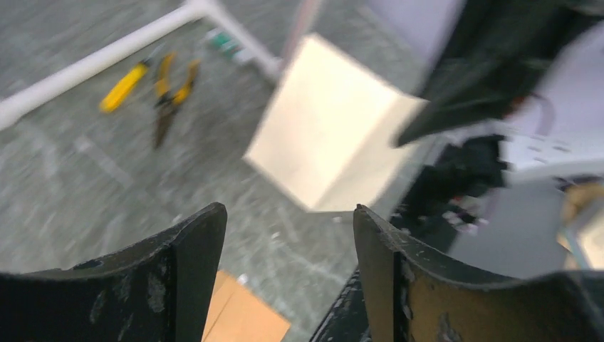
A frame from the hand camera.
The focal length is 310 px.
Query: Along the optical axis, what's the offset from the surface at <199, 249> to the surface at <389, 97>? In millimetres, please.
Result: Around 81 mm
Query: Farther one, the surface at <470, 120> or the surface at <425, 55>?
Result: The surface at <425, 55>
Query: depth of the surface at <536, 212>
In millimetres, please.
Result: Around 659 mm
